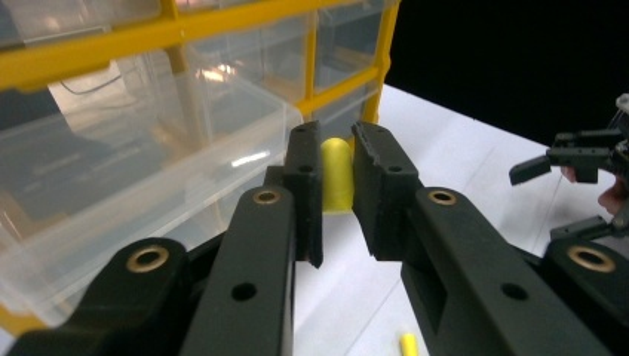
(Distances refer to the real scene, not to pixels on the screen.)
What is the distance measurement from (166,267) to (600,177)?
0.58 meters

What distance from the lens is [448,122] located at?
53.7 cm

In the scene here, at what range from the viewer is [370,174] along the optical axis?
9.1cm

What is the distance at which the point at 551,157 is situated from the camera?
337 mm

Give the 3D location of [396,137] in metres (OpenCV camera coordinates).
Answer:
(0.126, -0.063, 0.493)

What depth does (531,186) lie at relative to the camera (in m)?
0.43

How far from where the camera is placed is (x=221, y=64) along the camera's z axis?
0.21 meters

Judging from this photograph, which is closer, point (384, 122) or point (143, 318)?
point (143, 318)

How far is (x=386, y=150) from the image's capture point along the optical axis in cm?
9.5

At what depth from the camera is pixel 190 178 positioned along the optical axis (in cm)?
12.1

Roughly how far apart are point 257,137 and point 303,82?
0.17 metres

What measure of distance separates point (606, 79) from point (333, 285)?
0.89 meters

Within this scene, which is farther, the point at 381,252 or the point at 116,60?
the point at 116,60

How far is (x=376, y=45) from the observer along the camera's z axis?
0.37 metres

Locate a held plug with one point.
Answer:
[336,174]

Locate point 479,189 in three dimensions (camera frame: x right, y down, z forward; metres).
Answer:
(0.215, 0.014, 0.417)

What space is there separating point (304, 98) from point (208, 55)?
0.12 m

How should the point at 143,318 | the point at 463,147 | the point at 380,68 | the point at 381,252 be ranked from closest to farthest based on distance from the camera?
1. the point at 143,318
2. the point at 381,252
3. the point at 380,68
4. the point at 463,147
